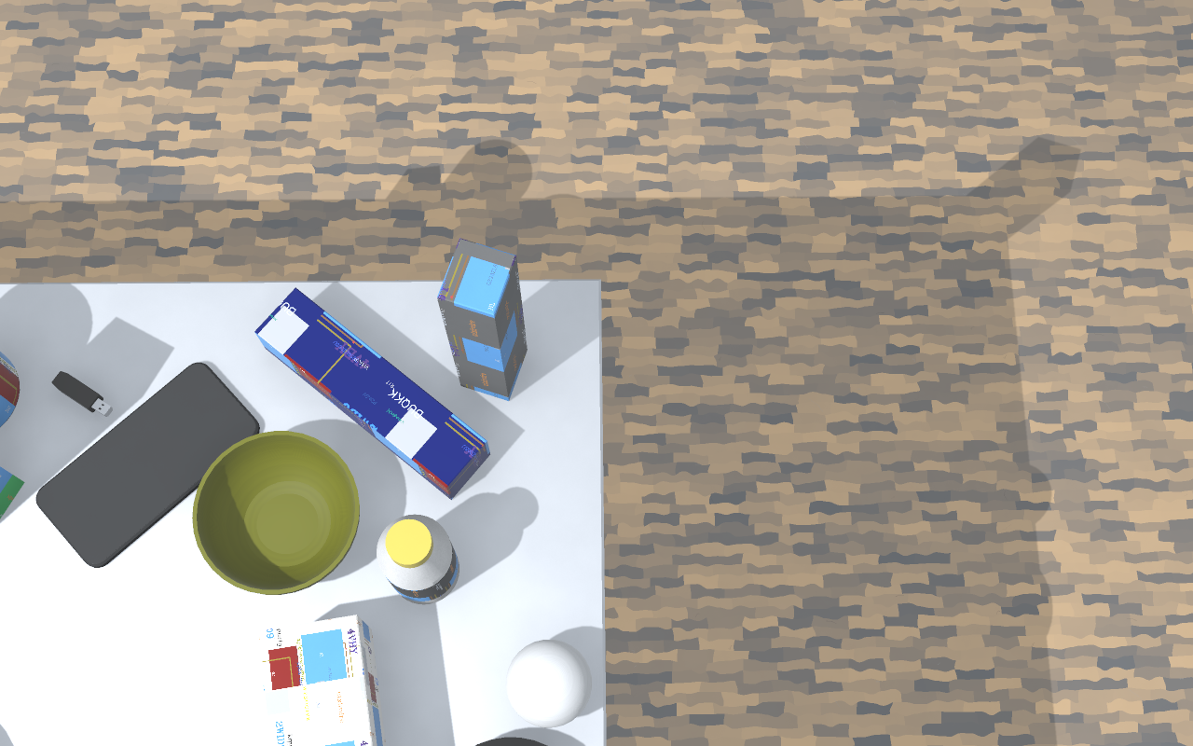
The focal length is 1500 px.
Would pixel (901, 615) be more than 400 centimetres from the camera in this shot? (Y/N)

N

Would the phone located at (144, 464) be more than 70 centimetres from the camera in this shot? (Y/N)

Y

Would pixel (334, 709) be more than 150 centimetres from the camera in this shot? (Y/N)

N

